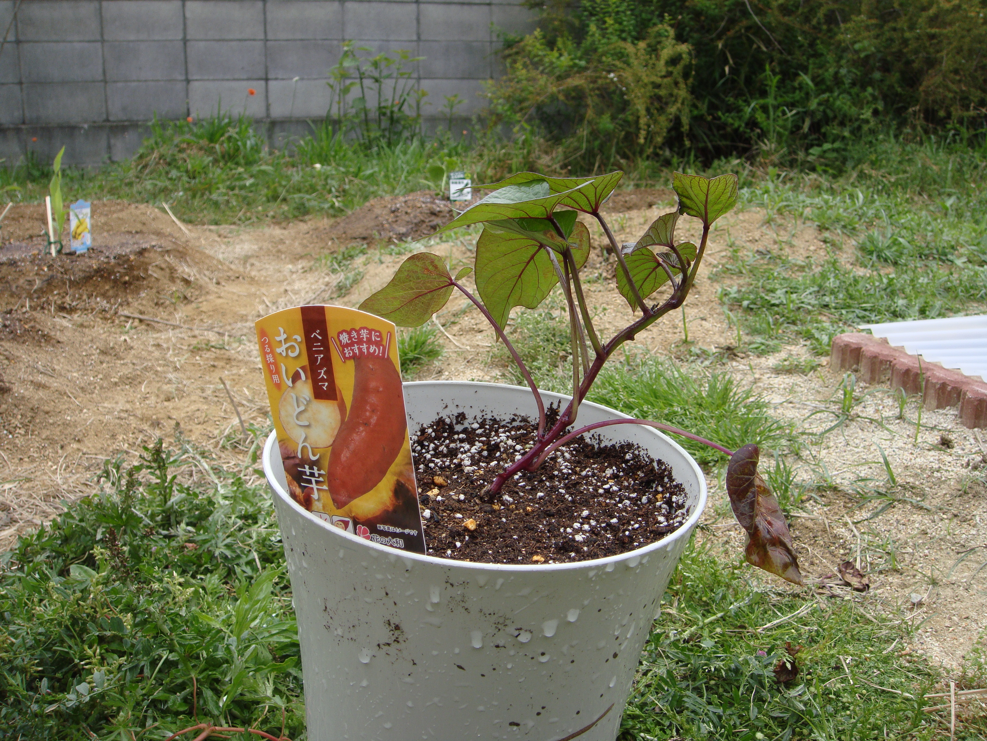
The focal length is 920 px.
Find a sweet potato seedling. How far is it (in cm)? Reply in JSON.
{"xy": [553, 260], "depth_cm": 51.1}
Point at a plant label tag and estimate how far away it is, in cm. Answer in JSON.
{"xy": [342, 420], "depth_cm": 44.6}
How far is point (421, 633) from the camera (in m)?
0.438
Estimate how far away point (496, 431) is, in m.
0.604
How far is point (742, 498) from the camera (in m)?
0.459
